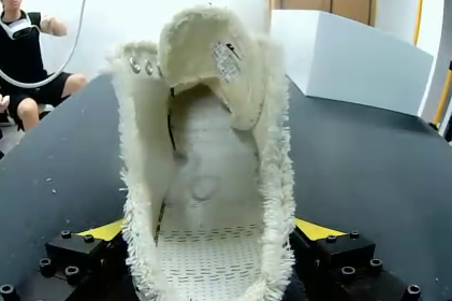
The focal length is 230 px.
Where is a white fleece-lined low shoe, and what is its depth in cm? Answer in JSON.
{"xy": [203, 230], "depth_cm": 11.2}
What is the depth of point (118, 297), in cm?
8.9
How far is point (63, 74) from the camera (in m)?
1.135
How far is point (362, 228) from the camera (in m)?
0.128
